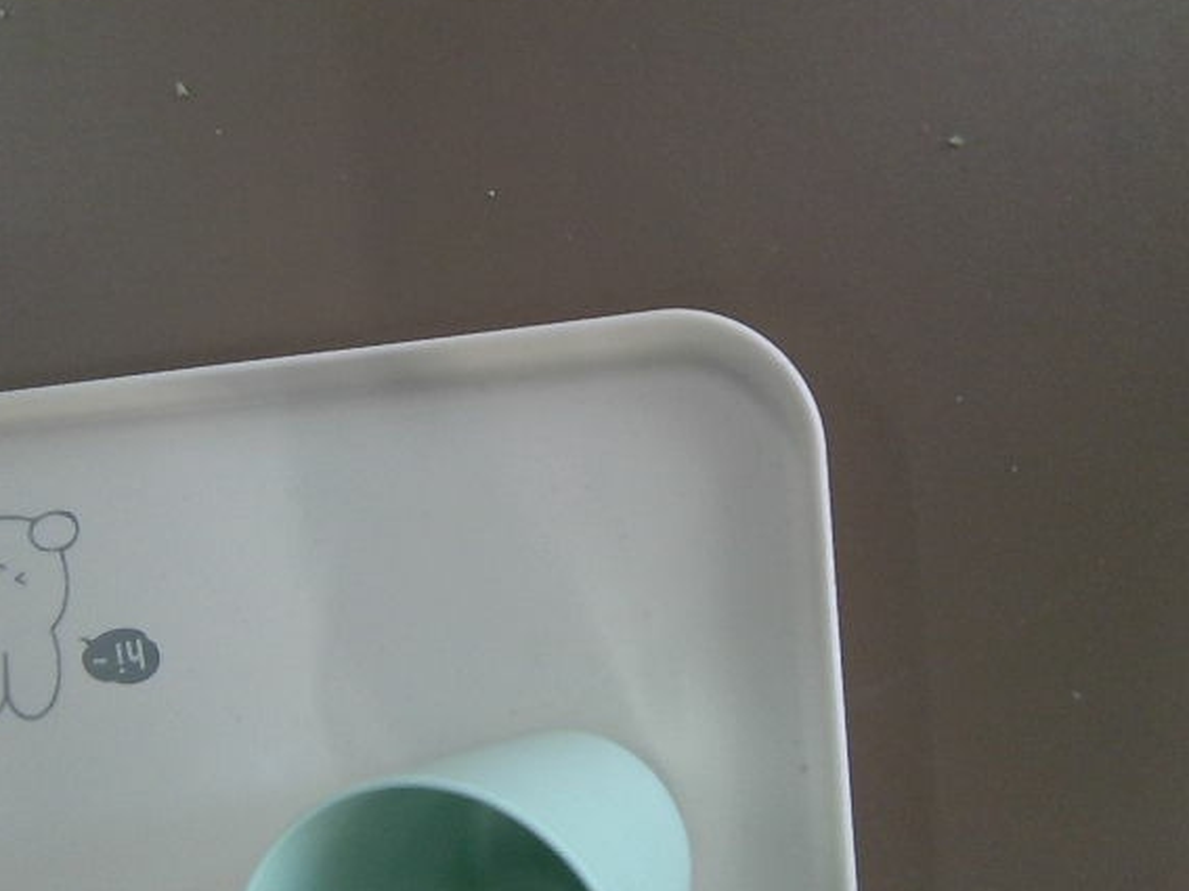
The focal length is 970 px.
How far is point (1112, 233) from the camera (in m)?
0.20
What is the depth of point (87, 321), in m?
0.29
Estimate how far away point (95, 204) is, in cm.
29.5
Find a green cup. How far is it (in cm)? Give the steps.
Location: (460, 881)
Endpoints: (267, 853), (688, 853)
Size in pixels = 688 − 267 = 421 px
Real size ≈ 9.3 cm
Depth = focal length × real size / size in pixels = 970 × 9.3 / 421 = 21.4 cm
